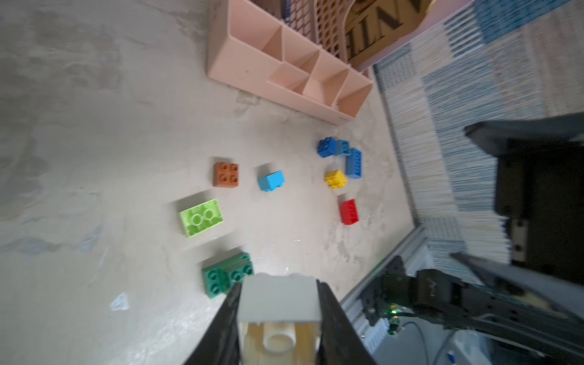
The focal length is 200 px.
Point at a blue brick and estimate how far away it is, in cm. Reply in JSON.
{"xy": [353, 158], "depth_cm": 47.5}
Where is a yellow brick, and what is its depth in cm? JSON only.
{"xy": [335, 178], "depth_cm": 42.0}
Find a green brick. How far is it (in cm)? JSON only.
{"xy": [203, 216], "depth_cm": 25.8}
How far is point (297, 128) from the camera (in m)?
0.409
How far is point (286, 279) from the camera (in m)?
0.085
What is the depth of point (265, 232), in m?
0.326
